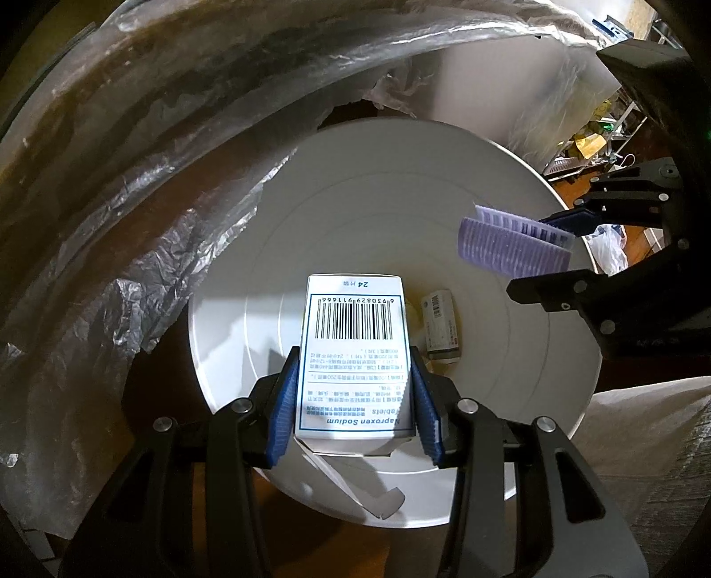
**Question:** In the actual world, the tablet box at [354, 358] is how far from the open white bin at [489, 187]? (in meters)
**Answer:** The distance is about 0.174 m.

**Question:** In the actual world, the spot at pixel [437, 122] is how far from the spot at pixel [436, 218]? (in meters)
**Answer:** The distance is about 0.086 m.

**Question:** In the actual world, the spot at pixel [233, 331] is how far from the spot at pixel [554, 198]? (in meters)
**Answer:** The distance is about 0.236 m.

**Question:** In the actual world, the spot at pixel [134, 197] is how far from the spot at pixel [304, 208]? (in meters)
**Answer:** The distance is about 0.124 m.

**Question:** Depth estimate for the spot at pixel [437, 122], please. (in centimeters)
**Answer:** Maybe 16.3 cm.

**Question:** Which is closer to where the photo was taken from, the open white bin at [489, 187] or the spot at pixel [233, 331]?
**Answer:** The spot at pixel [233, 331], I think.

